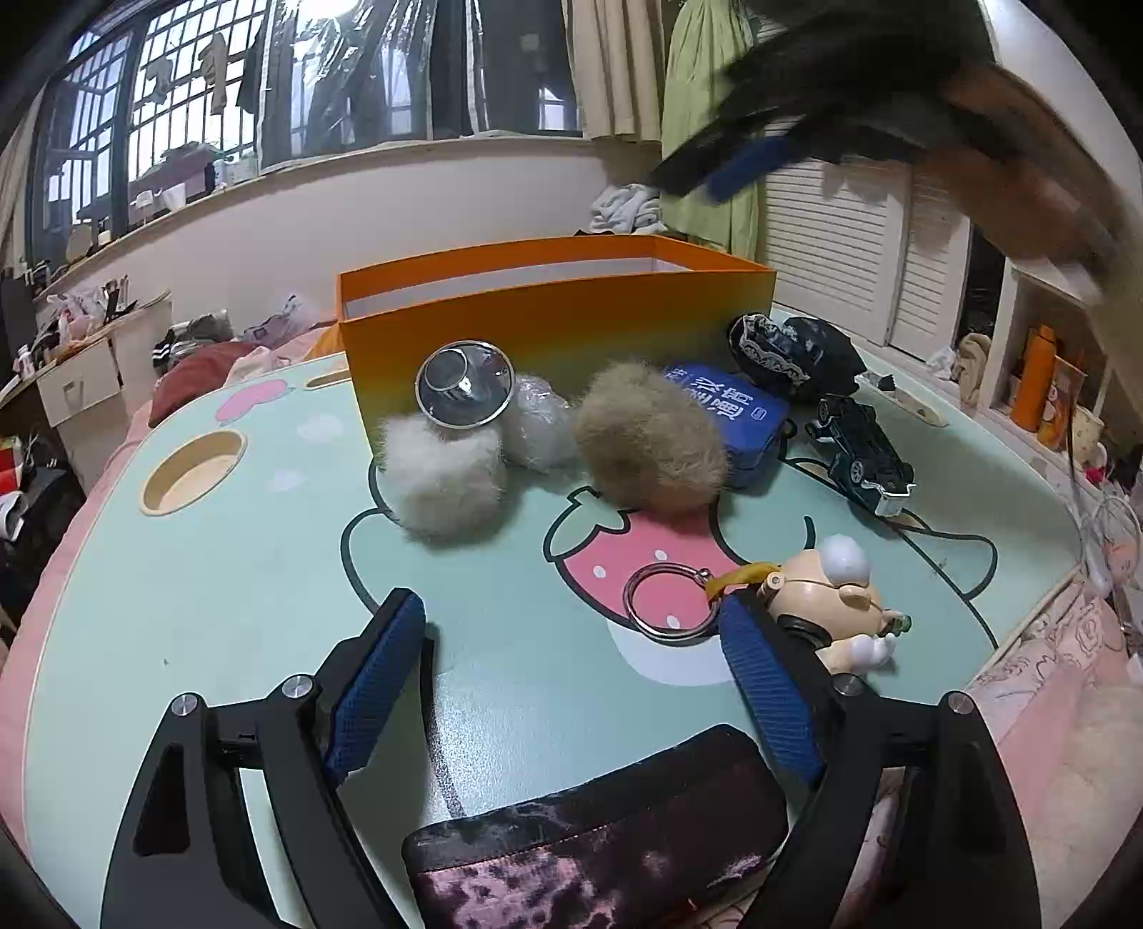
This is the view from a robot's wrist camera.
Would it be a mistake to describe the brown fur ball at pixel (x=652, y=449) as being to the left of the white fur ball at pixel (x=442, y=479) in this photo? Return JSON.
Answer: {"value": "yes"}
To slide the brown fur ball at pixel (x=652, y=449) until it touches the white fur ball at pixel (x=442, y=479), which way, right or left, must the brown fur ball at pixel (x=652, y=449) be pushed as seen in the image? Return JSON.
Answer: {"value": "left"}
